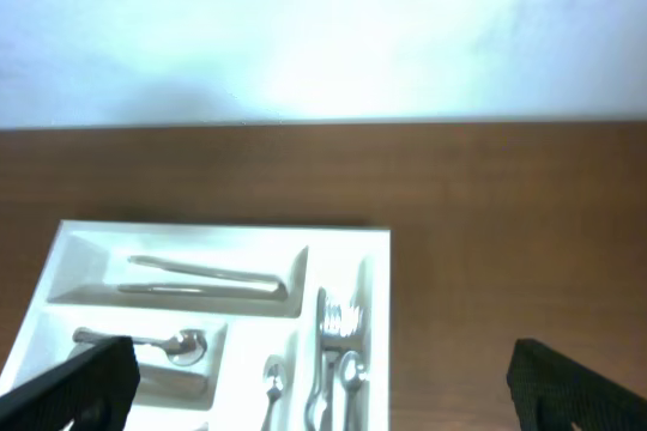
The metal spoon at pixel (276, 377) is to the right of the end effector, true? nope
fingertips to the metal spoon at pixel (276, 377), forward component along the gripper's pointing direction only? 24.7 cm
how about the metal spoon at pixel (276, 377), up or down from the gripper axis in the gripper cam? down
